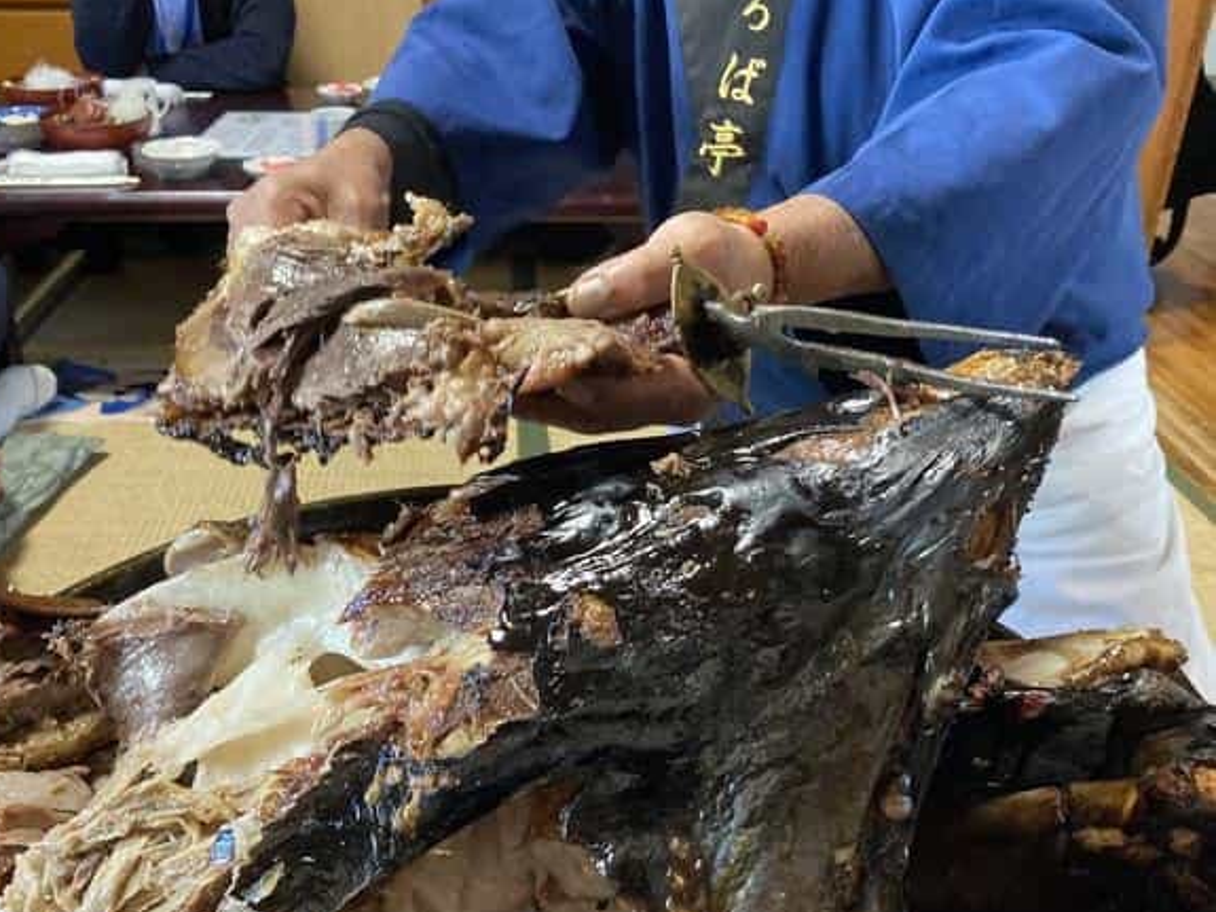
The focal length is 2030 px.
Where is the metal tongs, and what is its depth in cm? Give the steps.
Position in the image: (768, 329)
Endpoints: (675, 320), (1073, 396)
Span in the image = √((1073 - 675)² + (396 - 320)²) = 405 px
Real span ≈ 26.6 cm
Distance = focal length × real span / span in the image = 2030 × 26.6 / 405 = 133.3 cm
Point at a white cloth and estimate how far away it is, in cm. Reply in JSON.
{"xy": [60, 166], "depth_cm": 277.7}
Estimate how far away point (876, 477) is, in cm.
136.4
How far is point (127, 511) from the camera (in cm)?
253.5
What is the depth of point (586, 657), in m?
1.34
